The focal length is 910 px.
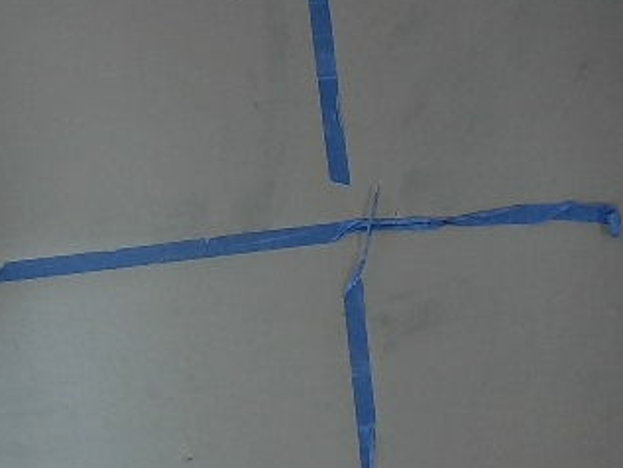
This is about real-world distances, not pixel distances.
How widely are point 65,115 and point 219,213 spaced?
0.091 metres

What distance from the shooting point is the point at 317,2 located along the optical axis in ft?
1.451

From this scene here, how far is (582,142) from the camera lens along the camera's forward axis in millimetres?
464

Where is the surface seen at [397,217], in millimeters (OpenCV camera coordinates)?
(43, -9, 463)

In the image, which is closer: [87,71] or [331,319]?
[87,71]

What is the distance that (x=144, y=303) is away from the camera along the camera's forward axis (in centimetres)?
46.0

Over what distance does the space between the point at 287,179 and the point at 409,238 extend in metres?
0.068

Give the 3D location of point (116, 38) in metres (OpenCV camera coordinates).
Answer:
(-0.095, -0.096, 0.437)

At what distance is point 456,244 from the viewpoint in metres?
0.468

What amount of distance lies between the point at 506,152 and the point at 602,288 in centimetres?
8.5

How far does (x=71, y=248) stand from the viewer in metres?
0.452

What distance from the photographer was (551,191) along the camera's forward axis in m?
0.467

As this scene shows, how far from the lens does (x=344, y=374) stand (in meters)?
0.475

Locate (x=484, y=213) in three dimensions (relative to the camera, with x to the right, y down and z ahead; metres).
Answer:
(0.085, -0.011, 0.466)

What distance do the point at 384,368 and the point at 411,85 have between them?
0.471 ft

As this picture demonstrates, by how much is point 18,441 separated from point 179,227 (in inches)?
5.53

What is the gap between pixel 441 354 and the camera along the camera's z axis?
1.565 ft

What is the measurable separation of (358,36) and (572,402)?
215 millimetres

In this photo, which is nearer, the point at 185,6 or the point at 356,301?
the point at 185,6

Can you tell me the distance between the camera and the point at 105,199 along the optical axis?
0.449 meters

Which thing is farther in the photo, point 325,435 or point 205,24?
point 325,435
